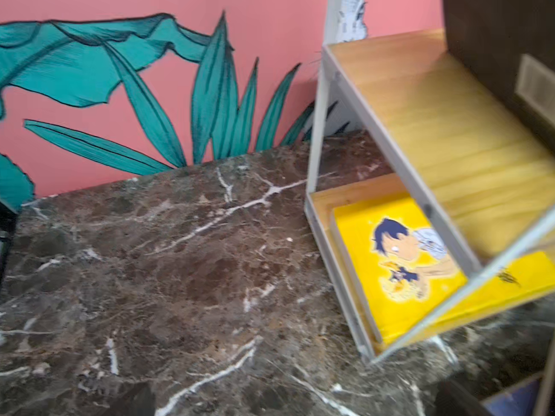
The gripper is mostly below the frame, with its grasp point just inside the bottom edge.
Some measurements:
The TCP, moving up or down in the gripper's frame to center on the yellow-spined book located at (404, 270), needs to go 8 cm down.
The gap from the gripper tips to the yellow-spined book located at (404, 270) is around 24 cm.
